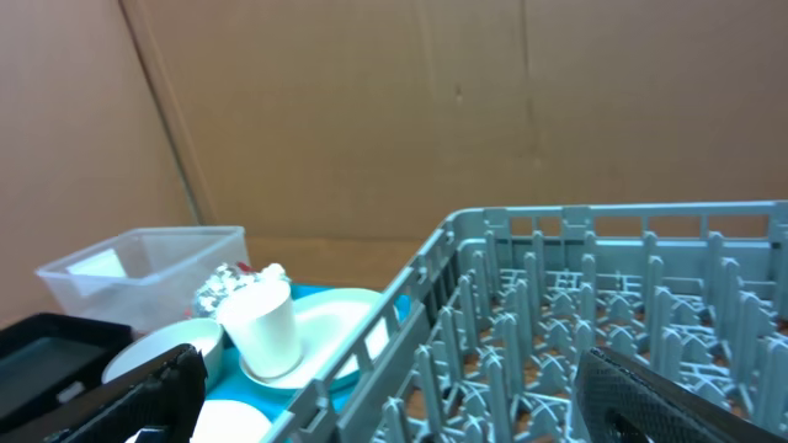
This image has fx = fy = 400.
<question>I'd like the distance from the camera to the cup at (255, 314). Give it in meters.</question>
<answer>0.40 meters</answer>
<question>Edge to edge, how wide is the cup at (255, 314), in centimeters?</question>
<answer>6 centimeters</answer>
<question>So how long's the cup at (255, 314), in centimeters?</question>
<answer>10 centimeters</answer>
